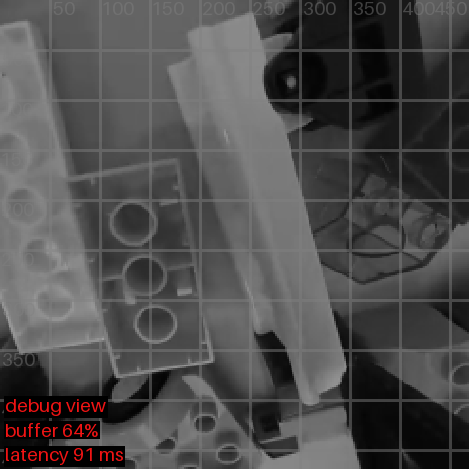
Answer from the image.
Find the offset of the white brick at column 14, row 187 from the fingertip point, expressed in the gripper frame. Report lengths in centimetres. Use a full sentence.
Relative to the gripper's fingertips, the white brick at column 14, row 187 is positioned 5.3 cm left, 3.7 cm up and 3.8 cm forward.
